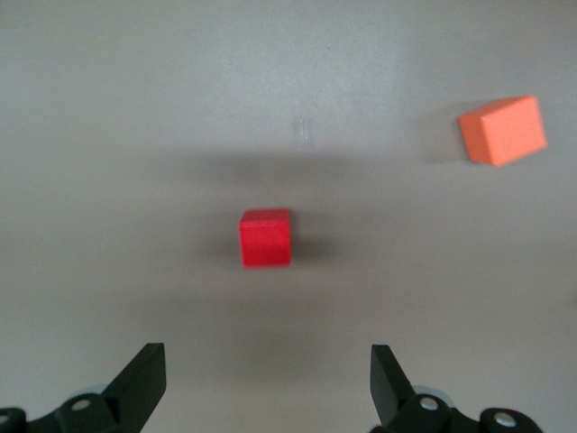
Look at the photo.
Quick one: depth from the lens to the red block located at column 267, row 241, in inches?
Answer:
13.6 in
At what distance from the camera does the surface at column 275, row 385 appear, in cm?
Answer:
45.1 cm
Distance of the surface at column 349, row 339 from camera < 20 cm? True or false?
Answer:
false
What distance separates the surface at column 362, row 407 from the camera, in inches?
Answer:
18.2 in
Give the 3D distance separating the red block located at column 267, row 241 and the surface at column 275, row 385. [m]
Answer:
0.221 m
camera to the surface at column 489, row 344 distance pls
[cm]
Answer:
43.3 cm
